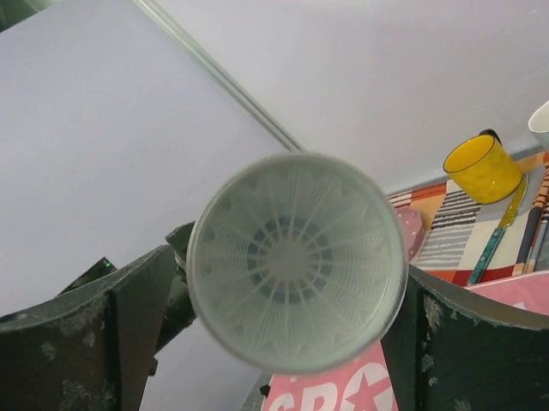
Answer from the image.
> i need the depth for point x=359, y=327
~99mm
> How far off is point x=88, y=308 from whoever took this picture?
~81mm
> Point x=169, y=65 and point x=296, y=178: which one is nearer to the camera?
point x=296, y=178
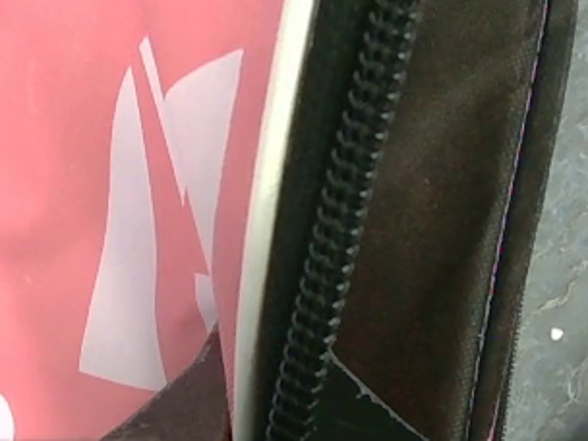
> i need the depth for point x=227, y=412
~90mm
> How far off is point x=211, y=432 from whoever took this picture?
~84mm
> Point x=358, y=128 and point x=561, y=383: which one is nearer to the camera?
point x=358, y=128
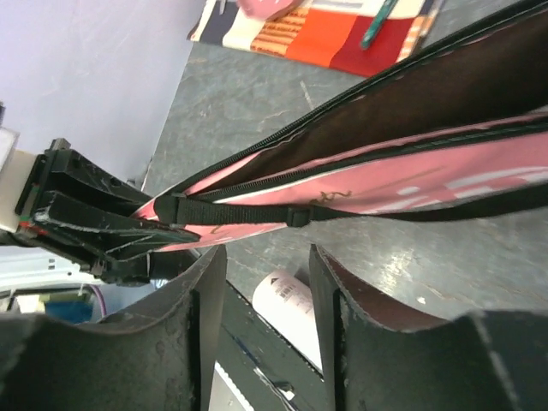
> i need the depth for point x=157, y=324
~68mm
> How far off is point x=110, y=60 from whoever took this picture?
~702mm
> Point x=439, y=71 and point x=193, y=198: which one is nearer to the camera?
point x=439, y=71
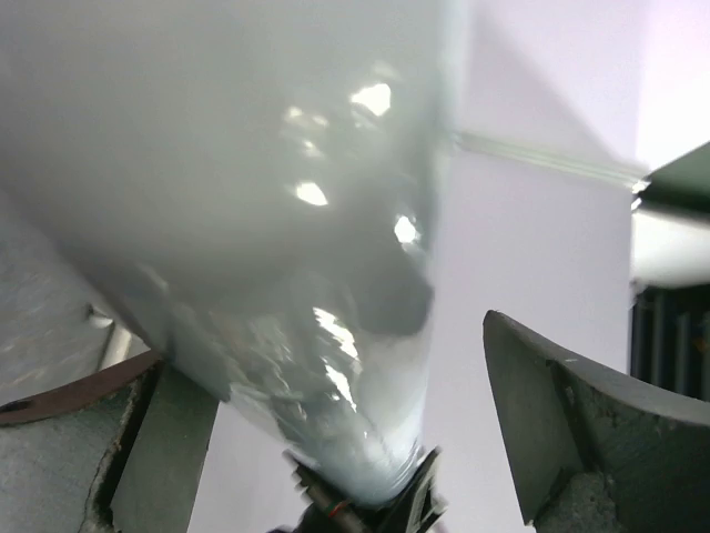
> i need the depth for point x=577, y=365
~97mm
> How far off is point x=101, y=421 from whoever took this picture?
~76mm
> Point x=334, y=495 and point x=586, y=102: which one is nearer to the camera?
point x=334, y=495
